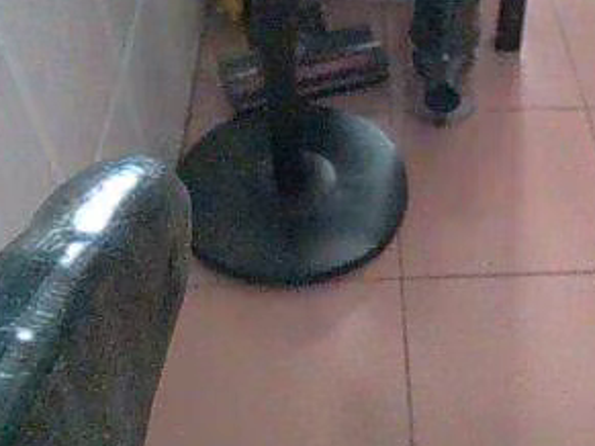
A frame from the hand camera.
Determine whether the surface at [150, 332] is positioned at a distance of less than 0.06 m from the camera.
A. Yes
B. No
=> B
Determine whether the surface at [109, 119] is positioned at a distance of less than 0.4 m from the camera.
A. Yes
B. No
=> B
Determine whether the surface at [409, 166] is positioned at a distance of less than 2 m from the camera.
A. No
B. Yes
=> B
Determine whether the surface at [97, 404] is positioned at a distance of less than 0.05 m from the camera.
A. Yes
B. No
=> B
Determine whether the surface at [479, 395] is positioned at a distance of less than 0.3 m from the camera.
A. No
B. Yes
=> A
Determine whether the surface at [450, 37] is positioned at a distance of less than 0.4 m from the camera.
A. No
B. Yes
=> A
